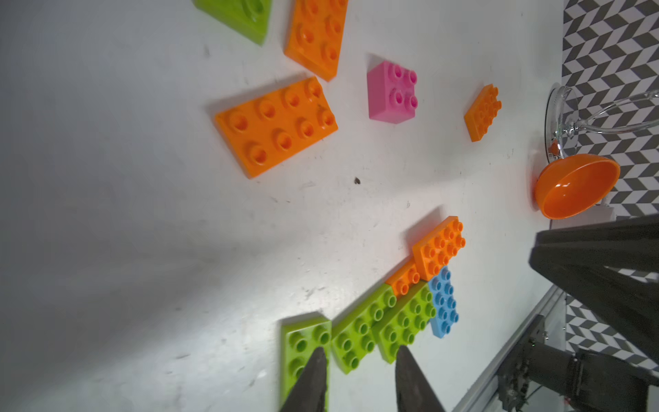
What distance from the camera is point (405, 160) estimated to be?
8.06 inches

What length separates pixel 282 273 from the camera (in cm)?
14.4

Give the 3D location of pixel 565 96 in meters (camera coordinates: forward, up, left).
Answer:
(0.426, 0.219, -0.396)

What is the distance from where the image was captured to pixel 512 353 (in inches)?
14.59

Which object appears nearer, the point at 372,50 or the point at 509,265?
the point at 372,50

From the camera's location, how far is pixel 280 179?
0.139 meters

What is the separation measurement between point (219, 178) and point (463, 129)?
0.250 metres

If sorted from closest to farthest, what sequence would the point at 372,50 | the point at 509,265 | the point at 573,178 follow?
the point at 372,50
the point at 509,265
the point at 573,178

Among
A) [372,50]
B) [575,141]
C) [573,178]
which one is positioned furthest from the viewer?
[575,141]

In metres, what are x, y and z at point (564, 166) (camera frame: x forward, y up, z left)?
(0.367, 0.085, -0.340)

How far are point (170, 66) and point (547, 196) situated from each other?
480mm

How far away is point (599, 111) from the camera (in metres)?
0.493

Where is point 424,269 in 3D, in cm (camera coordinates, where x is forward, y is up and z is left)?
(20.3, -3.9, -6.5)

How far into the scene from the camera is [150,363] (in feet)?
0.354

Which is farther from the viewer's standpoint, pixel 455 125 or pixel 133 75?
pixel 455 125

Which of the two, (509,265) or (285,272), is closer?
(285,272)

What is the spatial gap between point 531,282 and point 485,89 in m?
0.345

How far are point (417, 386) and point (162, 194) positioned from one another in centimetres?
12.7

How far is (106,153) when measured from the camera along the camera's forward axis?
0.095 metres

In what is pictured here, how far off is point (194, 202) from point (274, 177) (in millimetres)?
43

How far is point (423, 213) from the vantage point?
0.225m

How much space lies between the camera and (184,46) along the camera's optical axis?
108mm

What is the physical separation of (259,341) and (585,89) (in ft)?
2.459
